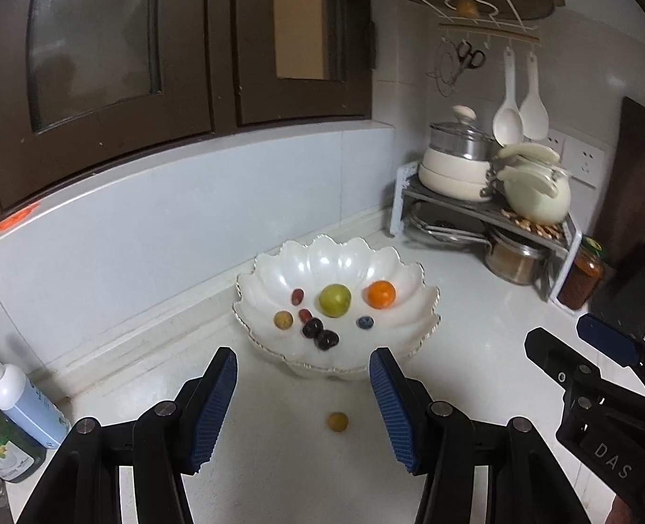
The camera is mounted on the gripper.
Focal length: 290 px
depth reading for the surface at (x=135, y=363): 33 cm
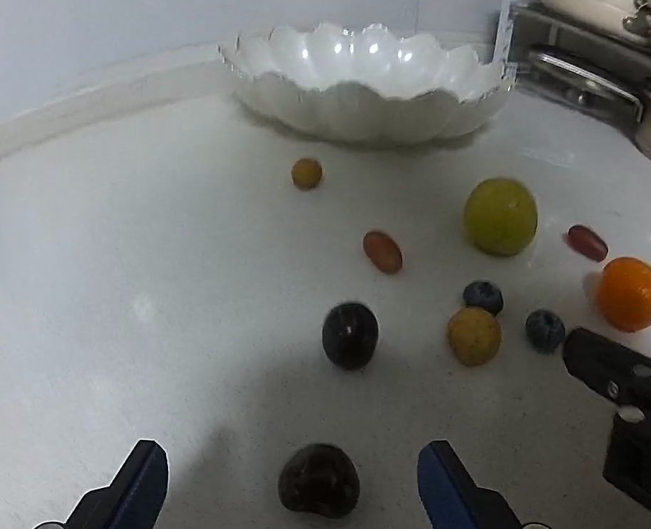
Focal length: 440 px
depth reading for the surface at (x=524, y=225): 24 cm
